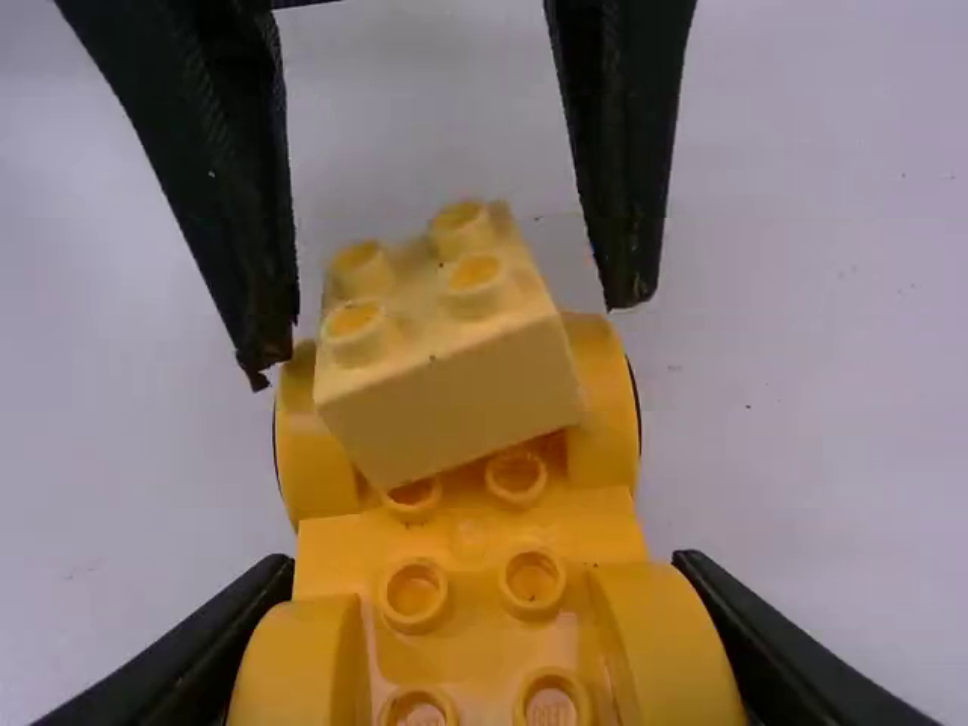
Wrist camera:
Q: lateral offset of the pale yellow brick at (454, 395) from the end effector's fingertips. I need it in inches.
left: 0.2
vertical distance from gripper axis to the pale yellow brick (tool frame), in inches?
up: 1.4
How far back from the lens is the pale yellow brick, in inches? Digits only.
3.1
